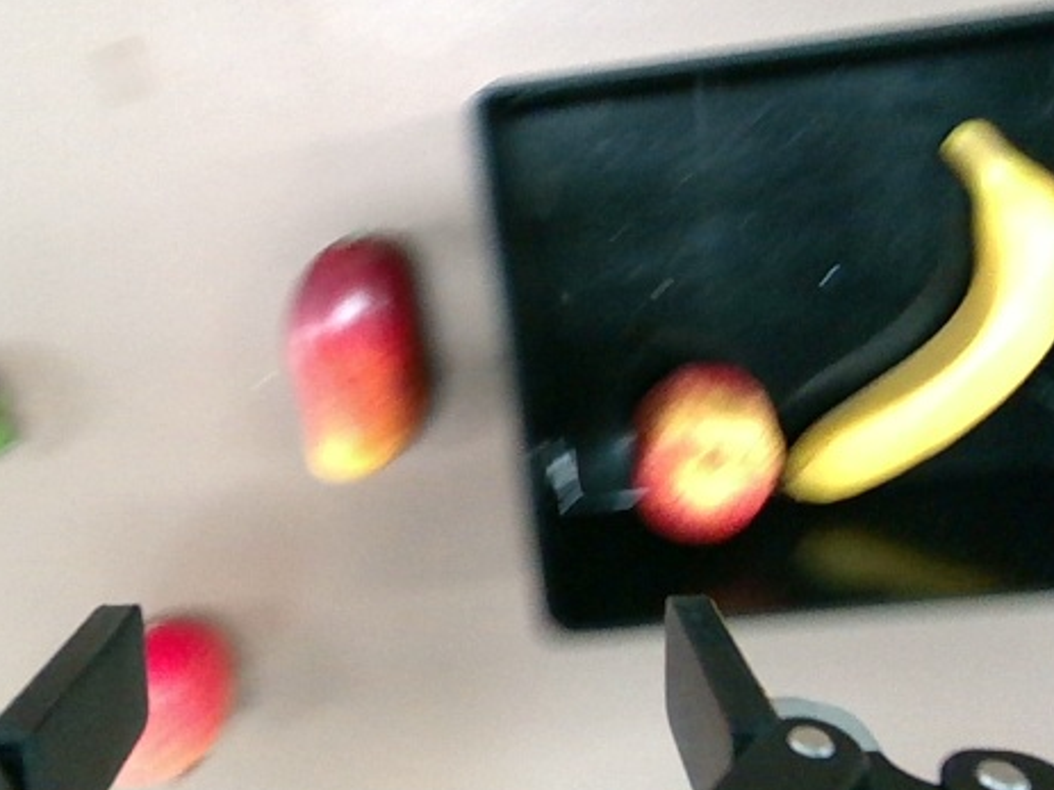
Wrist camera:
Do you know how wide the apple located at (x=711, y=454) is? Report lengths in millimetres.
70 millimetres

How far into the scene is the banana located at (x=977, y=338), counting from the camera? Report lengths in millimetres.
402 millimetres

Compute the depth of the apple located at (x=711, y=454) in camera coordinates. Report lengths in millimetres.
403 millimetres

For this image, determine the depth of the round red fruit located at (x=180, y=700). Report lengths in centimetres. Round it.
46 centimetres

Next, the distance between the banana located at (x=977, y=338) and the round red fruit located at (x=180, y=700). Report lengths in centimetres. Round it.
43 centimetres

